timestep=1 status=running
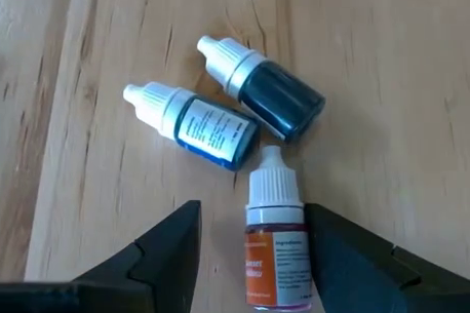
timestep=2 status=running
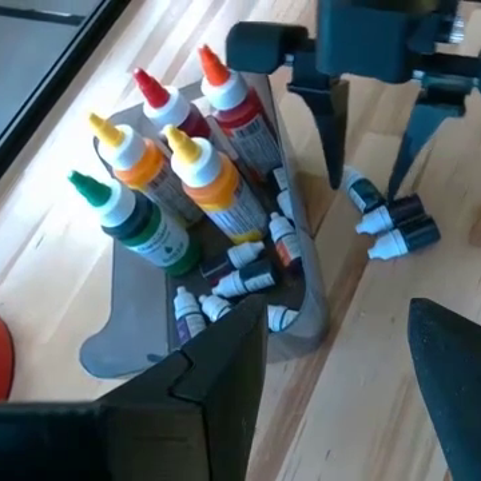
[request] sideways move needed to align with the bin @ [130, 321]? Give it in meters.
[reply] Left: 0.147 m
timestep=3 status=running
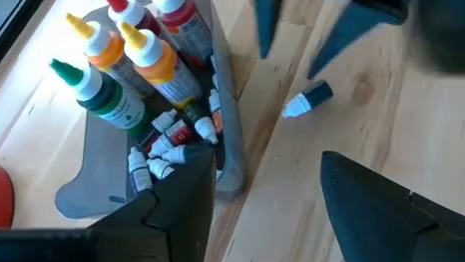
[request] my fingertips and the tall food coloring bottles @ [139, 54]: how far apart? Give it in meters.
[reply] 0.178 m
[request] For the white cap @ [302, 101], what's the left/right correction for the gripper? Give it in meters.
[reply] Right: 0.041 m
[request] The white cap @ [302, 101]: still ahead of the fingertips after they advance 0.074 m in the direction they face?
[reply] Yes
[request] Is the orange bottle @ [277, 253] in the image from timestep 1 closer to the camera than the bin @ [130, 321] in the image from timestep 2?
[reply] Yes
